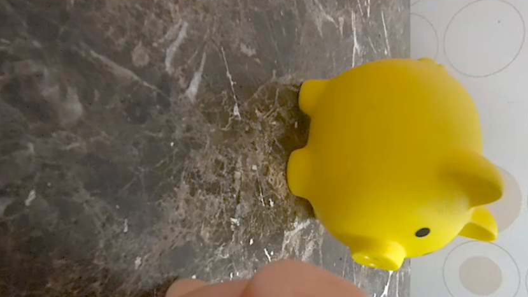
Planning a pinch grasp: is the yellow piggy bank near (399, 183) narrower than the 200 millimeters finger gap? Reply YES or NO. YES
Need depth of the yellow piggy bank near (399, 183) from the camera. Close to 0.220 meters.
